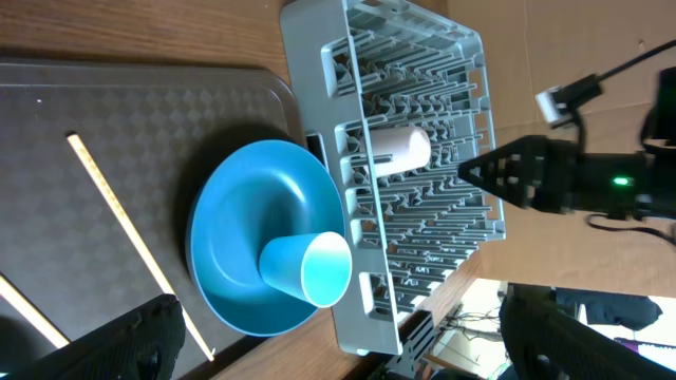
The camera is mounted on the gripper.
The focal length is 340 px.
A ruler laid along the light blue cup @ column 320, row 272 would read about 4.0 inches.
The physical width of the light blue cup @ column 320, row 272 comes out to 2.5 inches.
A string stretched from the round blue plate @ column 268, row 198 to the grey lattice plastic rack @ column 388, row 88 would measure 12.5 inches.
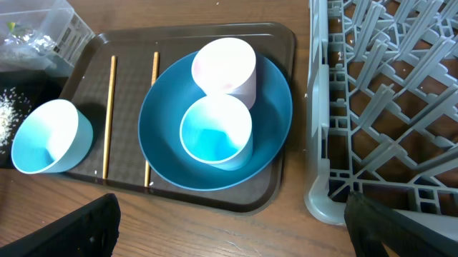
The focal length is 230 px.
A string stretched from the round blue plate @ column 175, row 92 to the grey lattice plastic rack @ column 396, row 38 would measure 12.2 inches.
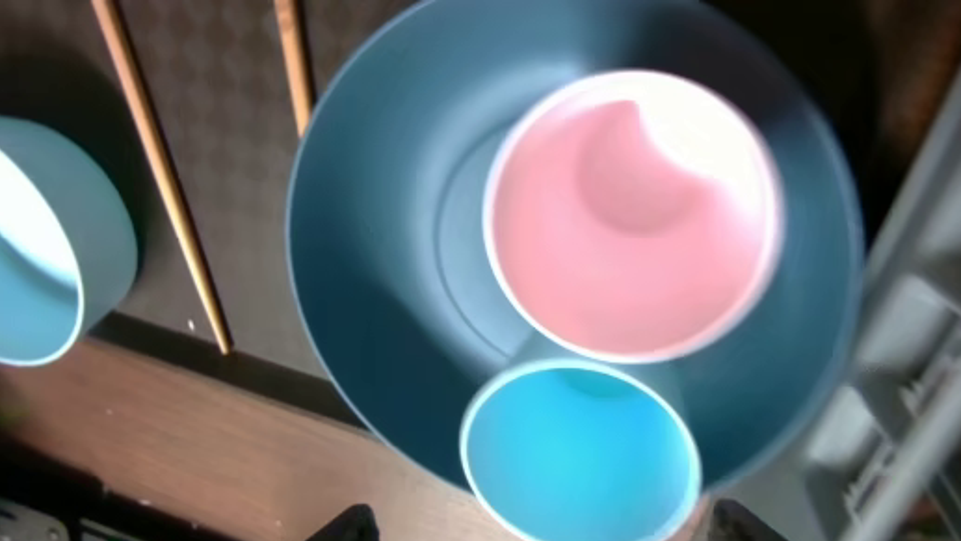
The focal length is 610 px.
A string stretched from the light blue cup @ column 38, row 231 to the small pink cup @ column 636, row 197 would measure 12.0 inches.
